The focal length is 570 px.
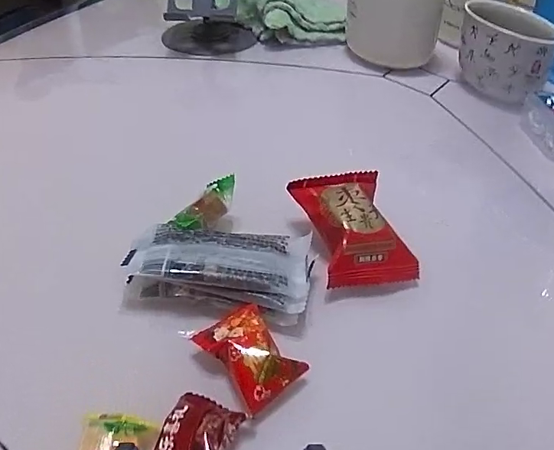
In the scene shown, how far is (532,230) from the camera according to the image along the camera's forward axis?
336 mm

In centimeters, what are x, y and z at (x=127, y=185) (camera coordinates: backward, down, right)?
(-34.0, -2.5, -9.0)

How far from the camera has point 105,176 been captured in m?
0.346

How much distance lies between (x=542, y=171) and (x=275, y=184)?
0.203 metres

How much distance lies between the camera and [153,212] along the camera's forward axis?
1.057ft

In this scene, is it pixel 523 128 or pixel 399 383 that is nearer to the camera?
pixel 399 383

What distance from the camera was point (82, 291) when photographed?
0.274 m

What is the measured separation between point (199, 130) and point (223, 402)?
214 millimetres

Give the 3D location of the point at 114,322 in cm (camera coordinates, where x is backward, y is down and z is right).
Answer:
(-26.0, 4.5, -7.7)

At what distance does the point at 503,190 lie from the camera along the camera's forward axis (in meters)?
0.365

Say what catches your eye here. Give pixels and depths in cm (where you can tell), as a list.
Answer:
- patterned cup (509,47): 41.4 cm
- small green-tipped candy (208,204): 29.4 cm
- green cloth (294,13): 49.3 cm
- yellow candy (103,441)
- large red packet (353,231): 27.6 cm
- white mug (394,21): 44.8 cm

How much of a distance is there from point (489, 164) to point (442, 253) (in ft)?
0.366

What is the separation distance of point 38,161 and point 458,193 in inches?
10.84

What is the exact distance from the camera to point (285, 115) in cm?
41.2

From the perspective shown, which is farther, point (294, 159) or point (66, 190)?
point (294, 159)

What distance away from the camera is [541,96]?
41.3 centimetres

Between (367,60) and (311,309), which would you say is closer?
(311,309)

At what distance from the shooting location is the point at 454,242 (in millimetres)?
321
